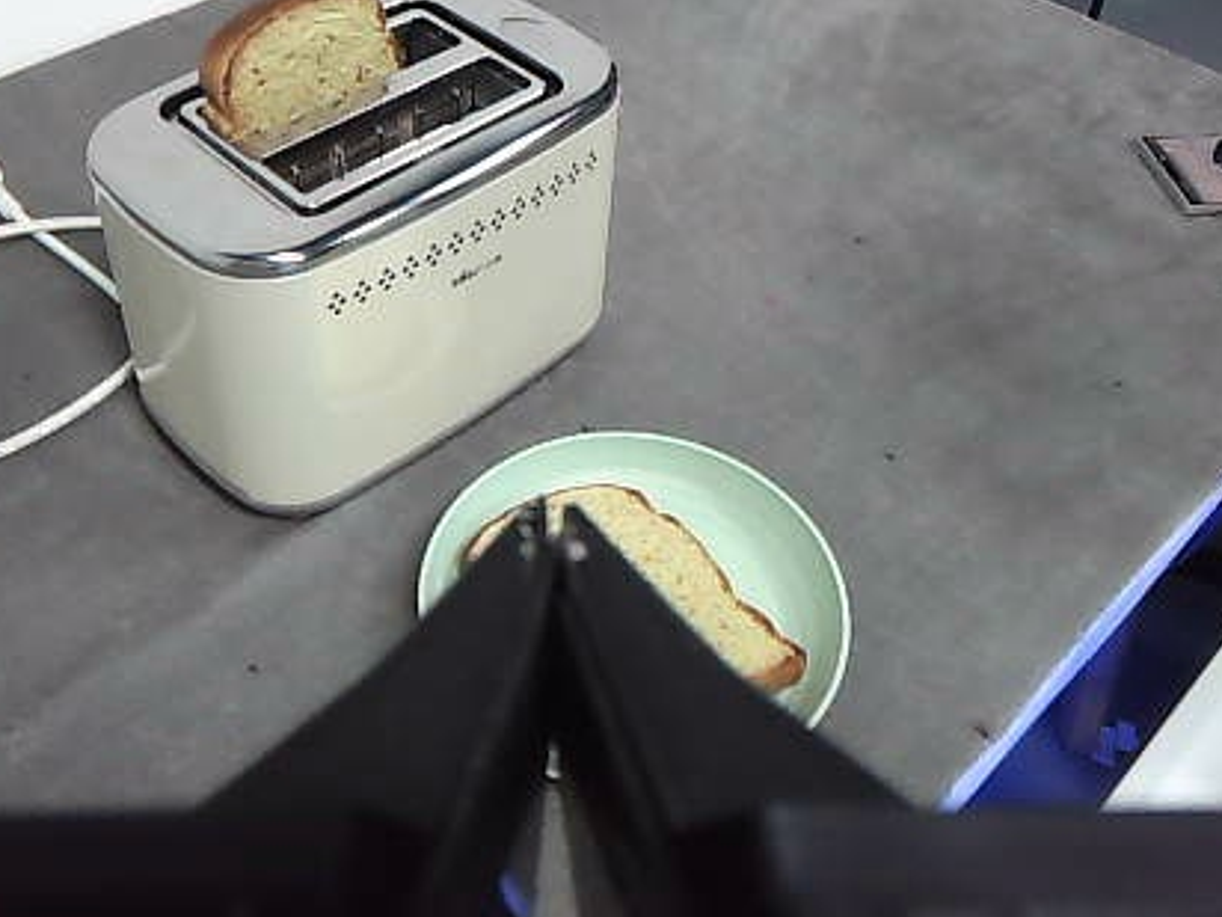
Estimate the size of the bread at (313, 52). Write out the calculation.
True span ≈ 9.5 cm
Edge pixels: (207, 102), (384, 19)
Span in pixels = √((384 − 207)² + (102 − 19)²) = 195 px
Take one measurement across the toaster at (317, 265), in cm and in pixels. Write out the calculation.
True span ≈ 25.4 cm
Edge pixels: (131, 340), (613, 147)
Span in pixels = √((613 − 131)² + (340 − 147)²) = 519 px
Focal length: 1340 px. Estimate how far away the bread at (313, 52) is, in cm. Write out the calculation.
Depth = focal length × true span ÷ span in pixels = 1340 × 9.5 ÷ 195 = 65.3 cm
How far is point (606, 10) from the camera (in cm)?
107.3
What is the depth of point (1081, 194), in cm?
90.7
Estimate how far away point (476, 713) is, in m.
0.090
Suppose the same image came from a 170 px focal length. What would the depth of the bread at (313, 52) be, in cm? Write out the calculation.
Depth = focal length × true span ÷ span in pixels = 170 × 9.5 ÷ 195 = 8.3 cm
